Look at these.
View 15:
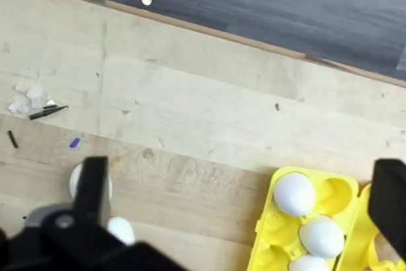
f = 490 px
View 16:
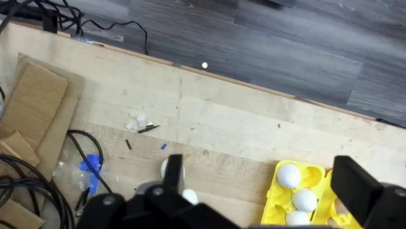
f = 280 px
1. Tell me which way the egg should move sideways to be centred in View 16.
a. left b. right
a
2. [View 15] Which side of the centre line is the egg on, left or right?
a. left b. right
b
